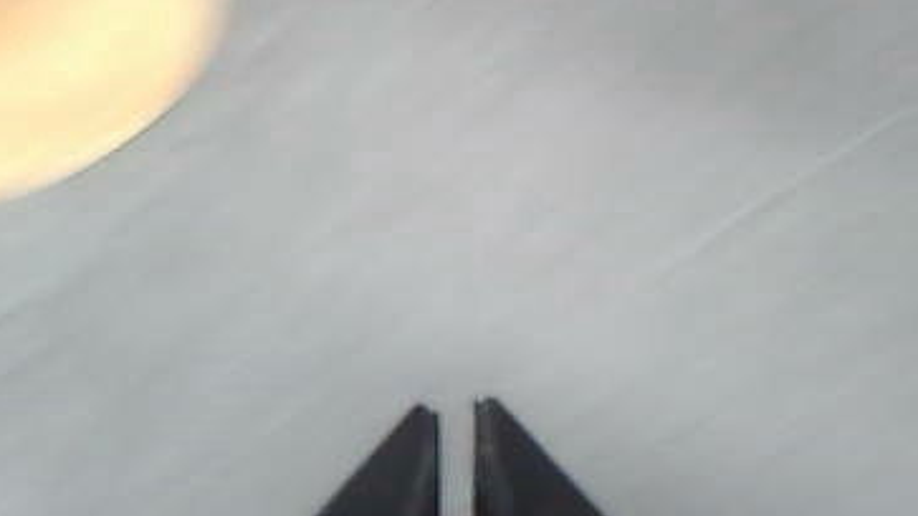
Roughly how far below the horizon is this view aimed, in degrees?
57
